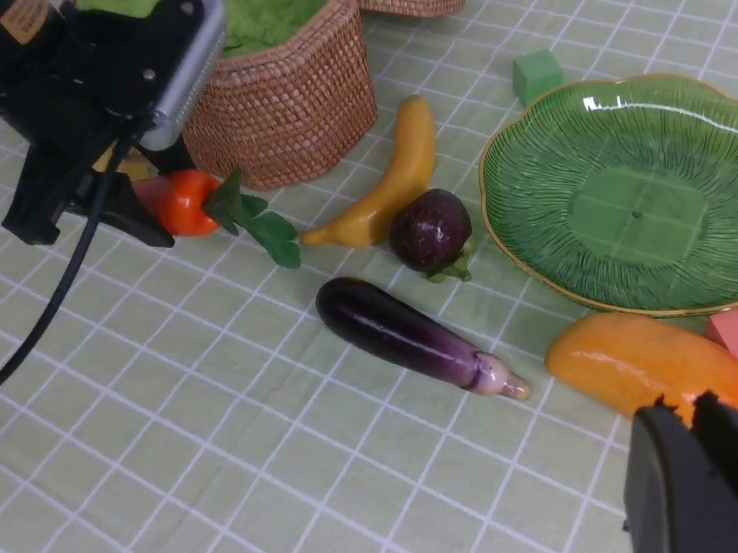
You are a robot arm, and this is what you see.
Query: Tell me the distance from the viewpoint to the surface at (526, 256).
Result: 52.8cm
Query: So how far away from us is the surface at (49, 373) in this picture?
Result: 54.6cm
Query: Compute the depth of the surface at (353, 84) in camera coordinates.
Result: 60.1cm
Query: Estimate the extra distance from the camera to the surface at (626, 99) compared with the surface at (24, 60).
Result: 24.2cm
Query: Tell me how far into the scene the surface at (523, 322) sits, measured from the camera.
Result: 50.5cm
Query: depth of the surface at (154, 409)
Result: 51.0cm
